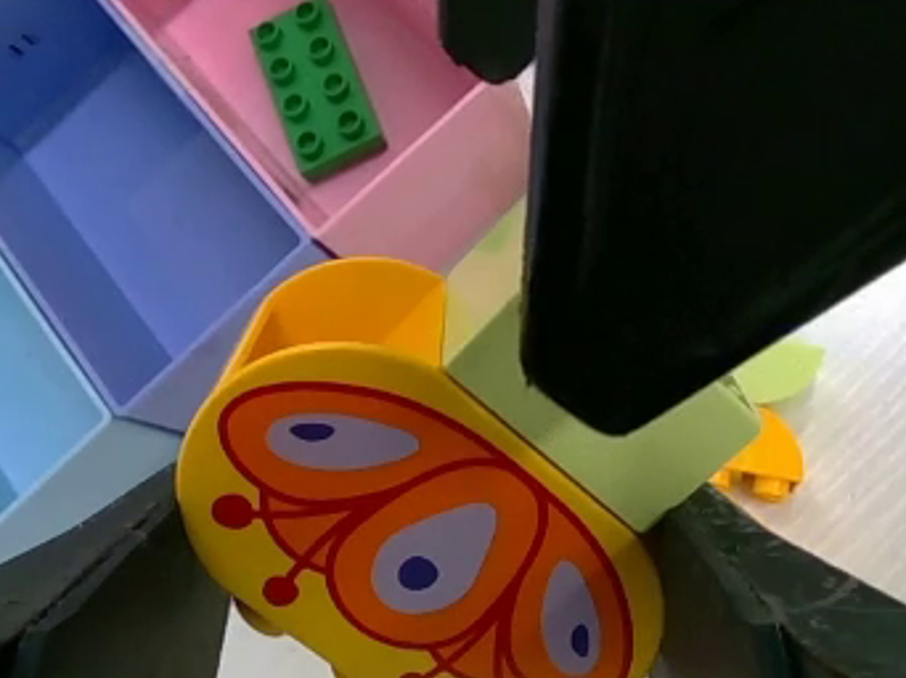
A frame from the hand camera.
<question>Find the true width of the dark green brick. (Unit: cm) Round it. Number only.</question>
<answer>3</answer>
<question>Identify the one closer to the camera: the dark green brick or the pale green block at column 650, row 470.</question>
<answer>pale green block</answer>
